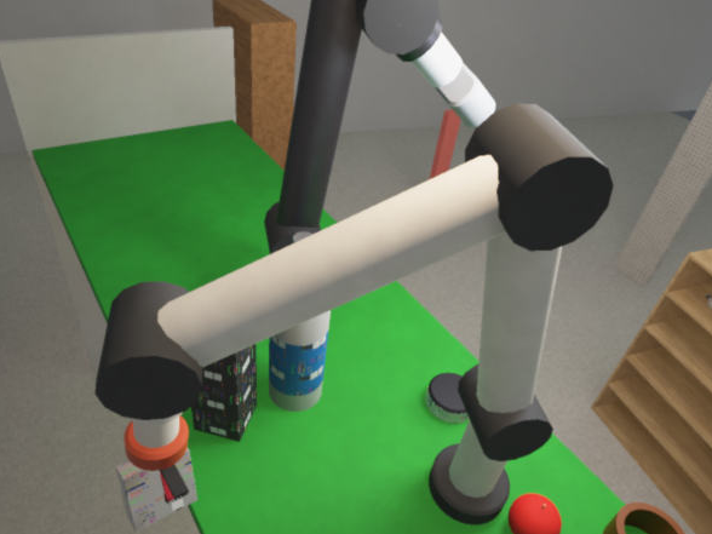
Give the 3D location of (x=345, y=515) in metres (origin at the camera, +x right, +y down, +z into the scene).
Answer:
(-0.014, 0.344, 0.742)

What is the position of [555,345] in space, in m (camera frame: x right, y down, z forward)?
(0.852, 0.339, 2.315)

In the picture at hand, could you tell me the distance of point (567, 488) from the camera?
81.3 cm

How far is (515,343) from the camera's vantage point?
54.5 centimetres

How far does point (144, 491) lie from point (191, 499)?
6.6cm

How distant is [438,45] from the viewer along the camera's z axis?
0.77 m

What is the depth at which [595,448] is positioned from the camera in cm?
192.2

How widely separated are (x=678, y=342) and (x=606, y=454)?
1.575ft

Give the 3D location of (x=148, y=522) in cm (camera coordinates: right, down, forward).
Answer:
(-24.1, 29.7, 62.1)

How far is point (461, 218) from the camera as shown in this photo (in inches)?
16.99

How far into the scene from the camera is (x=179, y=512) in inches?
62.21

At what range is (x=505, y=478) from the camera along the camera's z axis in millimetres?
775

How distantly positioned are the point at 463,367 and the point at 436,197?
0.61 meters

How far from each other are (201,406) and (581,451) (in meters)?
1.59

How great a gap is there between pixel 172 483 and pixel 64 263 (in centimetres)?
129.5

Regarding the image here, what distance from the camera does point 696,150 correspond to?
2.34 metres

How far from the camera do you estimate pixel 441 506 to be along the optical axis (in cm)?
75.6

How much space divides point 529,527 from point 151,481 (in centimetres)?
47.9
